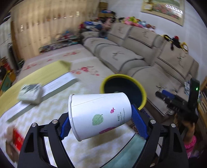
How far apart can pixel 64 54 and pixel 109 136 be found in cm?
185.8

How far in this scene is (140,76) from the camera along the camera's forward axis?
85.1 centimetres

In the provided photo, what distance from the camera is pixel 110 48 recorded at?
50.27 inches

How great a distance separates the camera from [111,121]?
3.79 inches

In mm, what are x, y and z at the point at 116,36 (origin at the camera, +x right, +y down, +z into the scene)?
(305, -1122, 1644)

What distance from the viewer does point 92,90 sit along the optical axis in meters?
0.963

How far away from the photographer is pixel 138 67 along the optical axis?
37.68 inches

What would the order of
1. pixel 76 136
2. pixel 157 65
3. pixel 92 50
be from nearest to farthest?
pixel 76 136 < pixel 157 65 < pixel 92 50

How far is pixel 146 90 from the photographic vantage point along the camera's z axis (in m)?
0.781

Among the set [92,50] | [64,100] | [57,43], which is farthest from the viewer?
[57,43]

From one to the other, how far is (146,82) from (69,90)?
79.5cm

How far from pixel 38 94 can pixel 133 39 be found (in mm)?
1684

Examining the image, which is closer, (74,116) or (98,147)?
(74,116)

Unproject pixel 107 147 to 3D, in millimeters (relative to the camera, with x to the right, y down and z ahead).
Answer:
(11, 165, 161)

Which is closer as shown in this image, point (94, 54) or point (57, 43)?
point (94, 54)

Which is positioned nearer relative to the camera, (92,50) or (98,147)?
(98,147)

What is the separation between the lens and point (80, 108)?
0.300 ft

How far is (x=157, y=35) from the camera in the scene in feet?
3.188

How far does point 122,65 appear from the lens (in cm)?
102.1

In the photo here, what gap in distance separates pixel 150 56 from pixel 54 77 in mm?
1382

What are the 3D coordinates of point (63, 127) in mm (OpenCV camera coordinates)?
(-40, 43, 63)

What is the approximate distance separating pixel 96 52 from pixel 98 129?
1.520 m

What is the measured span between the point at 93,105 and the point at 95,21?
2789 mm
